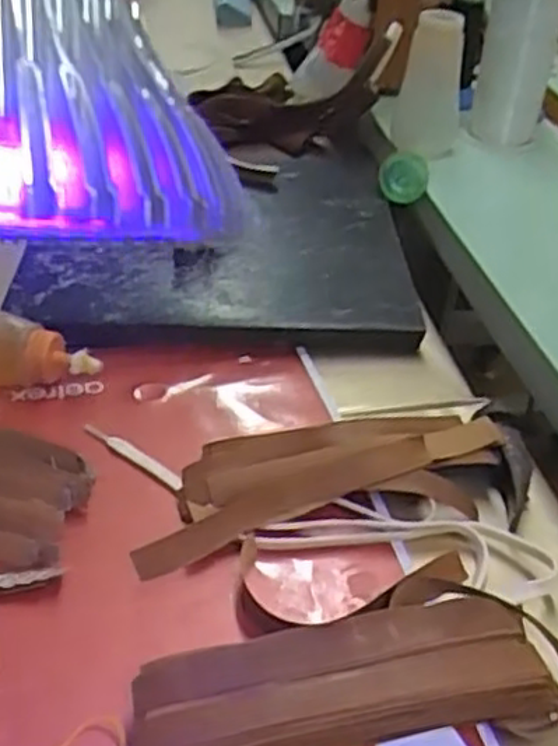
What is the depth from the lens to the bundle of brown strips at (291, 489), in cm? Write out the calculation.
Edges: (131, 562), (492, 421)
Actual size across the line of sight ≈ 22.6 cm
Size in the image = √((492 − 131)² + (562 − 421)²) = 388 px
Focal length ≈ 850 px
Depth = focal length × actual size / size in the image = 850 × 22.6 / 388 = 49.5 cm
